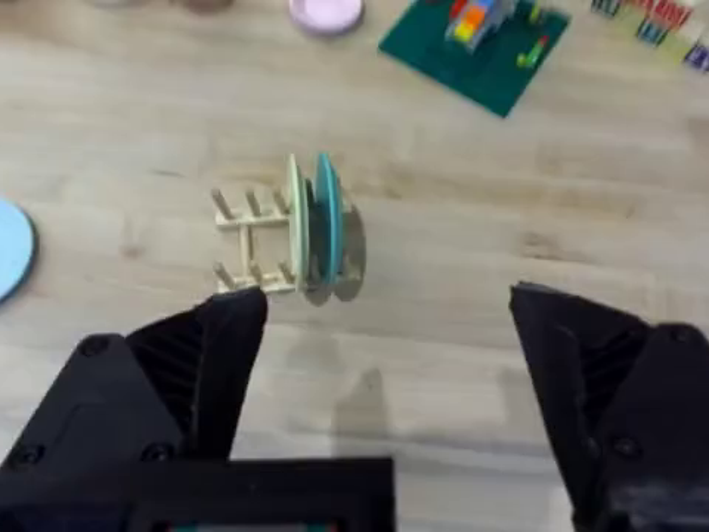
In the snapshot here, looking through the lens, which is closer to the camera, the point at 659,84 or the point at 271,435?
the point at 271,435

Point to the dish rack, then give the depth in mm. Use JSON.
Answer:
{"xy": [253, 240], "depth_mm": 515}

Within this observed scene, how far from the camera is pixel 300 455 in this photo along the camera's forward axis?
1.503 ft

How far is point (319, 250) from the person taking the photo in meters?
0.438

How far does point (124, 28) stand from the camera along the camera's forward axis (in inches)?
23.53

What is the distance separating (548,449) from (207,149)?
16.75 inches

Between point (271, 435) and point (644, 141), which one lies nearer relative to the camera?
point (271, 435)

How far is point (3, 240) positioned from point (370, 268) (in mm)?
337

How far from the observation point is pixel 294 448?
1.510ft

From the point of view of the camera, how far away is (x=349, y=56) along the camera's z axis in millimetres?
583

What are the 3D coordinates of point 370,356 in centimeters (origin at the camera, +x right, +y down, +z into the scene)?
(1.4, 8.1, 48.2)

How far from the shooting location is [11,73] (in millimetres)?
580

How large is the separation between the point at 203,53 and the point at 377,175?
9.26 inches

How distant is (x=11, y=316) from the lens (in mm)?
498

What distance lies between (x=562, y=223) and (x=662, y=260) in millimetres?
101

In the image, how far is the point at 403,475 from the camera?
452mm

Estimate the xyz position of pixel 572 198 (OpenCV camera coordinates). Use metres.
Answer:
(0.217, -0.067, 0.526)
